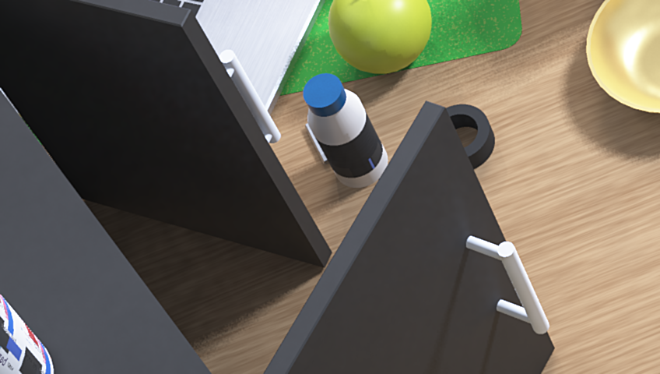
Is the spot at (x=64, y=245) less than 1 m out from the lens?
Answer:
no
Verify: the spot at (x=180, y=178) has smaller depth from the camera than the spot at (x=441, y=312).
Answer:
no
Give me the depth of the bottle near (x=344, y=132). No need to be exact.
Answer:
1.8 m
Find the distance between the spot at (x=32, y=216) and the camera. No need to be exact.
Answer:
1.5 m
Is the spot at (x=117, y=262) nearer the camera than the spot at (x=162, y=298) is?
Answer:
yes
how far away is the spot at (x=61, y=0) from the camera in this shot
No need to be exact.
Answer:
1.6 m
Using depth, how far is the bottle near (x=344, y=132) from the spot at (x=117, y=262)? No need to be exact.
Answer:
0.4 m
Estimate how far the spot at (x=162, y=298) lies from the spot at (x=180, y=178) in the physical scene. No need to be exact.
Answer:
0.1 m
